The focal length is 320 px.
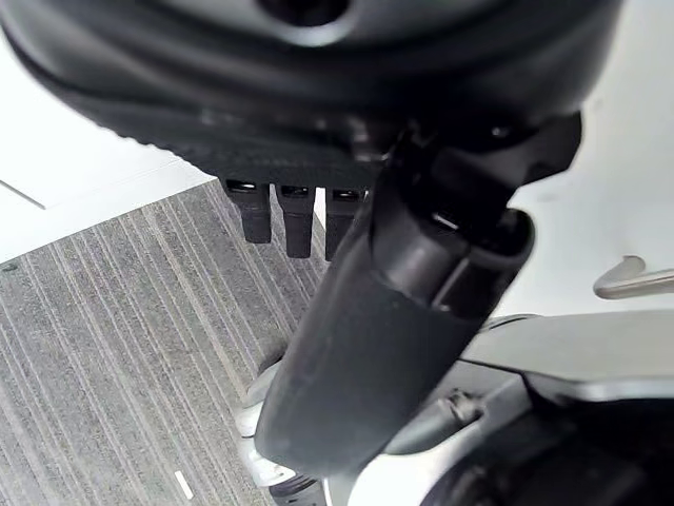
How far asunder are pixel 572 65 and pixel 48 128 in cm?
53.3

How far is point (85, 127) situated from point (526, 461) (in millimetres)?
547

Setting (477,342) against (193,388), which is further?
(193,388)

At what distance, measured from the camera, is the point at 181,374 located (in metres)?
0.556

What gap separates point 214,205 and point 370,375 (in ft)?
2.085

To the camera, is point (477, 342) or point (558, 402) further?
point (477, 342)

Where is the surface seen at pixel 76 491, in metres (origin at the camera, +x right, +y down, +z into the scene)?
(-0.433, 0.362, 0.495)

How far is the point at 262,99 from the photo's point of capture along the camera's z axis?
50 millimetres

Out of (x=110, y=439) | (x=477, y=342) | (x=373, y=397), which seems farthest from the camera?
(x=110, y=439)

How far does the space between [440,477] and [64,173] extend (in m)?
0.599

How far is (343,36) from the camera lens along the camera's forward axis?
45mm

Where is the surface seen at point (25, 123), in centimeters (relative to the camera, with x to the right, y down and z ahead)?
(-37.2, -16.1, 36.1)

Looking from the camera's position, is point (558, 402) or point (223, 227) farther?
point (223, 227)

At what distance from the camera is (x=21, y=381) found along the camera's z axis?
51.3 cm

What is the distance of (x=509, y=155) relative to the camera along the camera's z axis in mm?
54

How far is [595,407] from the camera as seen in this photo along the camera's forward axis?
0.204 feet

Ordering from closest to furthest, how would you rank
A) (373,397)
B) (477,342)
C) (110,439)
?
(373,397) → (477,342) → (110,439)

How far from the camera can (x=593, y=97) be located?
5.09 inches

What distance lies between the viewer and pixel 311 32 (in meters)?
0.044

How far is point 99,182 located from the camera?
0.504m

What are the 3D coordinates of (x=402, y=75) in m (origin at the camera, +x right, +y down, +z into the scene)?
(0.008, -0.028, 0.048)

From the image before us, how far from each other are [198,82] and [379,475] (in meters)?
0.093

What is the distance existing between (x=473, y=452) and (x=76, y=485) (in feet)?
2.298
